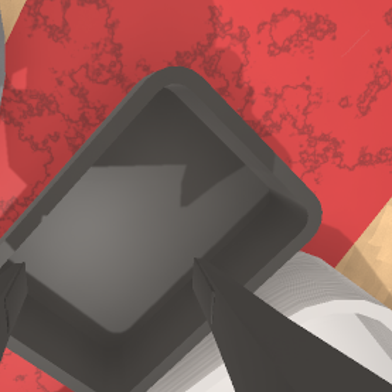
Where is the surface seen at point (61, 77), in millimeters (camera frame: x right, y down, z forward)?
(-76, -66, 169)

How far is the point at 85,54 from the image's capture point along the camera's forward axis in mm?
170

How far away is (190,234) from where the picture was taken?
216mm

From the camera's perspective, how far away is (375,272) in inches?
10.68

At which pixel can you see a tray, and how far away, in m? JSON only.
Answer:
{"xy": [146, 236], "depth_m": 0.208}

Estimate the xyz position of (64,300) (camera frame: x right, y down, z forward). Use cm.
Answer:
(-8.9, 6.9, 20.4)

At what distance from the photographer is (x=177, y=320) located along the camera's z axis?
0.205 m

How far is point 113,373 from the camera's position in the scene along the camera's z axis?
0.206m

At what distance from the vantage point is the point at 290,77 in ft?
0.682

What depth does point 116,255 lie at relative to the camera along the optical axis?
0.205 m

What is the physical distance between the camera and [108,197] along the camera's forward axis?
0.633ft
